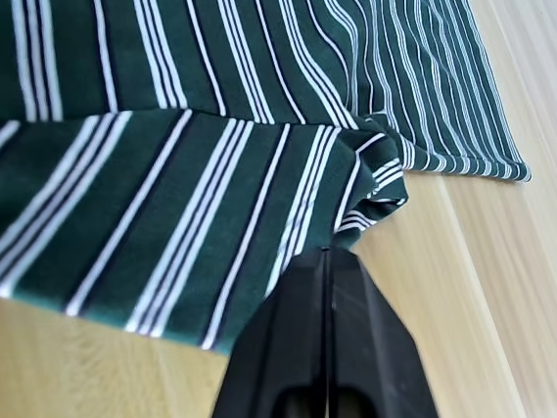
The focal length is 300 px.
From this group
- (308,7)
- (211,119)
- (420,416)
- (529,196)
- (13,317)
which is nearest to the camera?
(420,416)

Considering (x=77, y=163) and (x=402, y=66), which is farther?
(x=402, y=66)

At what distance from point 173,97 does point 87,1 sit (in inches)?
1.99

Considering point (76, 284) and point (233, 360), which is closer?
point (233, 360)

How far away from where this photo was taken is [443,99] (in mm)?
281

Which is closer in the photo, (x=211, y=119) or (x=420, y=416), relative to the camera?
(x=420, y=416)

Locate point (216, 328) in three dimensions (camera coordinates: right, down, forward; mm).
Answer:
(-26, 51, 124)

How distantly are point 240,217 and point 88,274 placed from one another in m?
0.06

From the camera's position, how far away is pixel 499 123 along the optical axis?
32.4 centimetres

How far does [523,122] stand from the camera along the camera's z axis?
35.4 cm

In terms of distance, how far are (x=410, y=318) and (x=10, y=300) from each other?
19.5 centimetres

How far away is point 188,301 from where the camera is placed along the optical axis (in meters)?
0.13

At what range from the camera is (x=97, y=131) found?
131mm

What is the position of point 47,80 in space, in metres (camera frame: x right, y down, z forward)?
(-0.093, -0.051, 0.130)

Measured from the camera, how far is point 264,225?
144mm

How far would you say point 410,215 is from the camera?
0.680 feet

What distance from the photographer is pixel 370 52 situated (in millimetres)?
239

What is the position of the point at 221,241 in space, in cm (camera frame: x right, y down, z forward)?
(-2.6, 1.5, 13.7)

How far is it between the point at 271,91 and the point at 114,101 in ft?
0.26

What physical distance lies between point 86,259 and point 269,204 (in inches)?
3.09

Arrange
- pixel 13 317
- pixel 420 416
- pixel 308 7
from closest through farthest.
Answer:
pixel 420 416 → pixel 13 317 → pixel 308 7

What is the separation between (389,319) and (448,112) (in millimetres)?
280

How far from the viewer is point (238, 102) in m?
0.16
